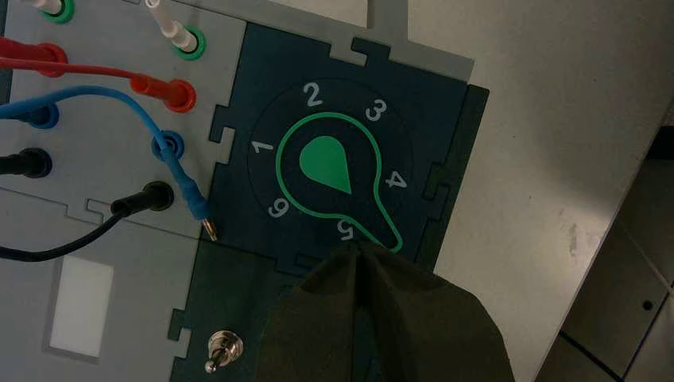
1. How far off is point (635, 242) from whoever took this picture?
Roughly 34.8 cm from the viewpoint.
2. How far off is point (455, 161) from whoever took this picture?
Roughly 15.4 cm from the viewpoint.
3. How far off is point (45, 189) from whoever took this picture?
Roughly 15.5 cm from the viewpoint.
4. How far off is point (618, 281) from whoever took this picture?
Roughly 35.1 cm from the viewpoint.
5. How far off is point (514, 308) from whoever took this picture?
Roughly 25.8 cm from the viewpoint.
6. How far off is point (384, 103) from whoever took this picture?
Roughly 15.0 cm from the viewpoint.
